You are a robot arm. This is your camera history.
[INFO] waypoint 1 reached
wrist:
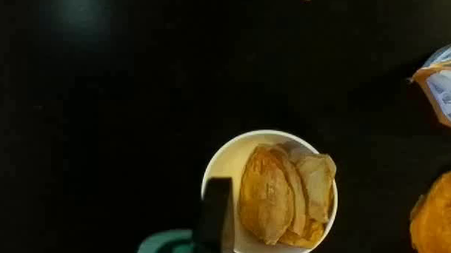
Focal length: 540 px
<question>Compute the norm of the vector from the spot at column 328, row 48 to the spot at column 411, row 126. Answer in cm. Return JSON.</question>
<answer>{"result_cm": 10.3}</answer>
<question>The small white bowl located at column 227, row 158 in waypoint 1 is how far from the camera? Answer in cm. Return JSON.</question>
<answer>{"result_cm": 47.6}</answer>
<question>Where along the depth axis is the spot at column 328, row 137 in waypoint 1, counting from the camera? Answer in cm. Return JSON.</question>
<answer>{"result_cm": 49.4}</answer>
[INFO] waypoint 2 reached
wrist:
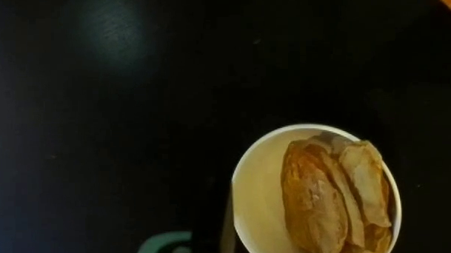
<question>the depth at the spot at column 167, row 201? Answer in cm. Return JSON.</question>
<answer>{"result_cm": 47.1}</answer>
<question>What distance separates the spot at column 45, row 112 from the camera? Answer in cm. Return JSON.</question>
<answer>{"result_cm": 49.2}</answer>
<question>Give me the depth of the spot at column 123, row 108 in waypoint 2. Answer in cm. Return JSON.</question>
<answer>{"result_cm": 46.1}</answer>
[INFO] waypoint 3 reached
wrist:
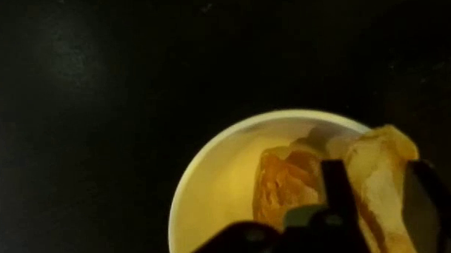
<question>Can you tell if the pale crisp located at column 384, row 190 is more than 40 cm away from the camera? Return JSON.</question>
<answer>{"result": false}</answer>
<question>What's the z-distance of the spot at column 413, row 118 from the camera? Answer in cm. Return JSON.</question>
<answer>{"result_cm": 25.3}</answer>
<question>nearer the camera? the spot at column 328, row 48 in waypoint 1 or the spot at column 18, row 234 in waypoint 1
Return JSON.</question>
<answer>{"result": "spot at column 328, row 48 in waypoint 1"}</answer>
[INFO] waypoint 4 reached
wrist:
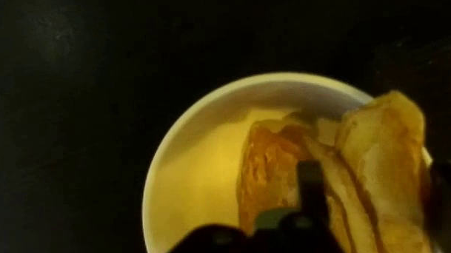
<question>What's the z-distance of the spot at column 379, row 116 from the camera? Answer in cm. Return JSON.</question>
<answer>{"result_cm": 16.4}</answer>
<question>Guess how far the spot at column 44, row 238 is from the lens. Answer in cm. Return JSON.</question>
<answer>{"result_cm": 31.3}</answer>
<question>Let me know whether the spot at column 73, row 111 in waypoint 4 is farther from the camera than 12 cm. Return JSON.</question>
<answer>{"result": true}</answer>
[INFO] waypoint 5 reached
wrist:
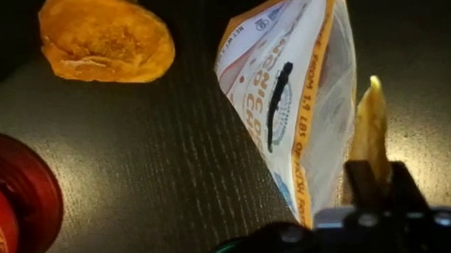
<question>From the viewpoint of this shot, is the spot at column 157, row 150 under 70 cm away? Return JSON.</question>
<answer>{"result": true}</answer>
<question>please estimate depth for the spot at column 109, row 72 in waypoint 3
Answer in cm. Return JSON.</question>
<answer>{"result_cm": 30.3}</answer>
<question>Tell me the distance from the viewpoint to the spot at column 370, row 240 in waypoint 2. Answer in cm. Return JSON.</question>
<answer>{"result_cm": 34.7}</answer>
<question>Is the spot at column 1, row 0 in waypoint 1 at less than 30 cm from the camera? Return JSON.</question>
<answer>{"result": false}</answer>
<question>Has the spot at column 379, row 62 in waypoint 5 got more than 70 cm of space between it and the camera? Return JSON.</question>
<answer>{"result": false}</answer>
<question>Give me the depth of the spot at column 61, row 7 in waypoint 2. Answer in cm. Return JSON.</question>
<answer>{"result_cm": 45.7}</answer>
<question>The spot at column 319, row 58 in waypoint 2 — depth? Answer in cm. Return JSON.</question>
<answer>{"result_cm": 38.9}</answer>
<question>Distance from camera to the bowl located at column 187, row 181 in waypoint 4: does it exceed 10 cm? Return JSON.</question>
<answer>{"result": true}</answer>
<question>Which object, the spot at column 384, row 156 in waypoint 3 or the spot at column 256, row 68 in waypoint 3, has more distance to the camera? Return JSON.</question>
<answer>{"result": "spot at column 256, row 68 in waypoint 3"}</answer>
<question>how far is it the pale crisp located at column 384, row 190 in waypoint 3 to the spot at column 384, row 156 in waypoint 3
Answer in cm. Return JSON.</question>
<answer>{"result_cm": 1.1}</answer>
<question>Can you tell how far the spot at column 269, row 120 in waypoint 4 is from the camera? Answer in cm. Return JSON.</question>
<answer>{"result_cm": 21.8}</answer>
